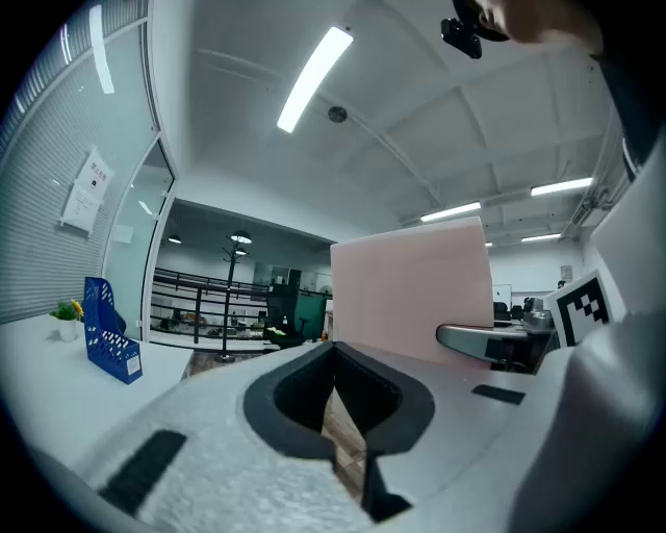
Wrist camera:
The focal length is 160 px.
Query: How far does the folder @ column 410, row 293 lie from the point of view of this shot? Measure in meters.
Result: 0.20 m.
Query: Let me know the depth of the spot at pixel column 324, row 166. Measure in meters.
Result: 3.14 m.
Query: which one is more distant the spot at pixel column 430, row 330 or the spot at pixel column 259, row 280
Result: The spot at pixel column 259, row 280.
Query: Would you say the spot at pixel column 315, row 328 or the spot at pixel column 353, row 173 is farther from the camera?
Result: The spot at pixel column 353, row 173.
